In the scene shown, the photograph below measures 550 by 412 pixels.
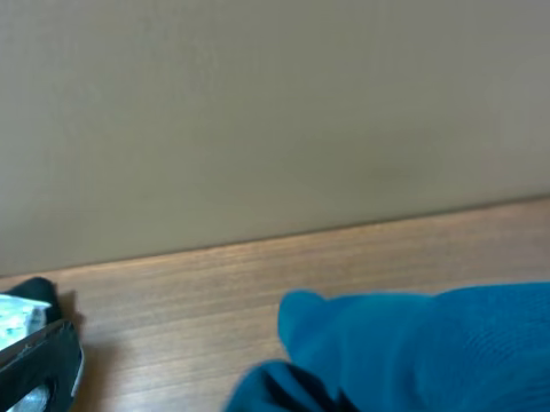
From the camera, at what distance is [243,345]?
0.408 m

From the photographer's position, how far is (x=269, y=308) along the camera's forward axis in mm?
434

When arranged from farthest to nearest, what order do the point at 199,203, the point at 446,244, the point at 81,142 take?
the point at 446,244 > the point at 199,203 > the point at 81,142

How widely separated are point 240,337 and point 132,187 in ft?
0.668

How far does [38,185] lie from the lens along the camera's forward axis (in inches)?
14.86

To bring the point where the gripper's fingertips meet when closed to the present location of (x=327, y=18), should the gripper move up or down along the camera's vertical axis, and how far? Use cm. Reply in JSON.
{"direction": "up", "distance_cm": 17.6}

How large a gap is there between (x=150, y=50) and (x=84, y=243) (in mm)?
284

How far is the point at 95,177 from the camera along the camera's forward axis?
0.379 meters

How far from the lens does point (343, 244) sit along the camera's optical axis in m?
0.485

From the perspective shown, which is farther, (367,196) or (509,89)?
(367,196)

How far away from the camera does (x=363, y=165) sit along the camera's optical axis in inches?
16.32

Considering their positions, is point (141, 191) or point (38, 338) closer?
point (38, 338)

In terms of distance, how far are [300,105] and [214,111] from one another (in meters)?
0.079

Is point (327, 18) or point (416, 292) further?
point (416, 292)

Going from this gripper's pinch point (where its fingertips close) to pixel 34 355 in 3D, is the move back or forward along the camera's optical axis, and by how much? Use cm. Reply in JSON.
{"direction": "back", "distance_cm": 2.0}

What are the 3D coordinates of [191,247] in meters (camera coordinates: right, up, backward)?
(-0.112, -0.056, -0.496)

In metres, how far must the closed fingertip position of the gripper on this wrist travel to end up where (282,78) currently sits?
0.265

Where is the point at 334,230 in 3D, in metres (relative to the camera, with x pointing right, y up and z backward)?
(0.078, -0.033, -0.502)

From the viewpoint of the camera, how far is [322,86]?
1.079 ft

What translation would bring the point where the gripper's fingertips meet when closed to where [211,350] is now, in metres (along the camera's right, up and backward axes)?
(-0.066, -0.126, -0.312)

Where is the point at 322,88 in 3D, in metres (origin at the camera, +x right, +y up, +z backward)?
(0.042, 0.104, -0.331)

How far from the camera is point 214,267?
48.0cm

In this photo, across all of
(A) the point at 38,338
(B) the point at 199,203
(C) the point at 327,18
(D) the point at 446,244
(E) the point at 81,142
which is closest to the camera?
(A) the point at 38,338

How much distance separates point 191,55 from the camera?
292mm

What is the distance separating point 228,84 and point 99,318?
0.327 metres

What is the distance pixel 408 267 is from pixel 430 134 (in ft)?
0.529

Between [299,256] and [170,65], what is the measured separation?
0.919ft
